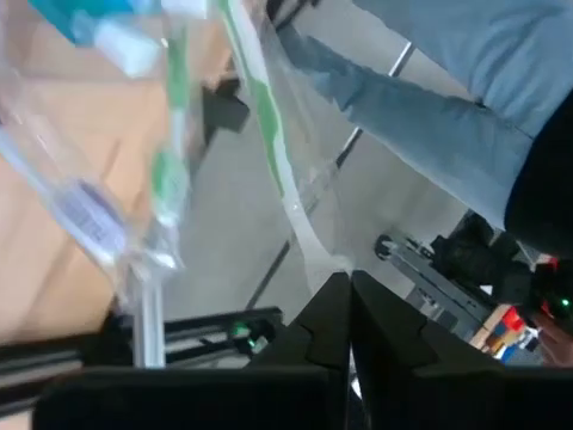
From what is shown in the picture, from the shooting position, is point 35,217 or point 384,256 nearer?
point 35,217

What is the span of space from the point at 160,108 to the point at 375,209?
233.5 cm

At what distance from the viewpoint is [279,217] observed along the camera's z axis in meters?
1.889

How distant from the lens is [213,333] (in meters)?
0.522

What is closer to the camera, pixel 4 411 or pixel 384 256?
pixel 4 411

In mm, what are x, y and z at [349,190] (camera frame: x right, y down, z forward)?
(357, -138, 2167)

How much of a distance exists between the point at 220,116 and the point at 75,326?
243 mm

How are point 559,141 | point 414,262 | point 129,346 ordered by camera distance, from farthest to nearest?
1. point 414,262
2. point 559,141
3. point 129,346

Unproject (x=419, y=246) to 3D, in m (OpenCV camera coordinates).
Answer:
(1.031, 0.244, 2.913)

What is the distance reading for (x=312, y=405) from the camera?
0.035 m

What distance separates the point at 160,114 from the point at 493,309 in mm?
2656

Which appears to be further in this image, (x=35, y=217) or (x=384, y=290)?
(x=35, y=217)

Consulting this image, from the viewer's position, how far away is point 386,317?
0.075 metres

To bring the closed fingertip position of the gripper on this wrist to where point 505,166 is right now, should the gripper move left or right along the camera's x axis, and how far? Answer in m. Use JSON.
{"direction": "right", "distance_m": 0.347}

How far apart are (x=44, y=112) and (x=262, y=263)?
1776 millimetres

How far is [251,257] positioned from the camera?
1.920m

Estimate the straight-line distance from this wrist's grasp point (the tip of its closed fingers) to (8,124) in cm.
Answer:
24.8

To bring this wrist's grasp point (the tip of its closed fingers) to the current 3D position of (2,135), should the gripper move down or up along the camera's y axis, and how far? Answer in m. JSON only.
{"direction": "up", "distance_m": 0.069}

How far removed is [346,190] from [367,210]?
0.390m

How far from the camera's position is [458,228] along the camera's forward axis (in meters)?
2.702

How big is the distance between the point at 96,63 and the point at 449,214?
289.5 cm

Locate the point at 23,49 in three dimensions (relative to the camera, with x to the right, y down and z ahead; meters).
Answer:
(-0.152, -0.096, 0.235)

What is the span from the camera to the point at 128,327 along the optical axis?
0.416 m

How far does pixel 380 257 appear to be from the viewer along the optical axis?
2938 mm

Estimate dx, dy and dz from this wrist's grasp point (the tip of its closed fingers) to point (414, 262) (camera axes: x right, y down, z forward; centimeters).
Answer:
(91.1, 32.0, 261.8)

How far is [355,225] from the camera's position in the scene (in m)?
2.465

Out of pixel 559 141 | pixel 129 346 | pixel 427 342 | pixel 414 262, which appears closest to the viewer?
pixel 427 342
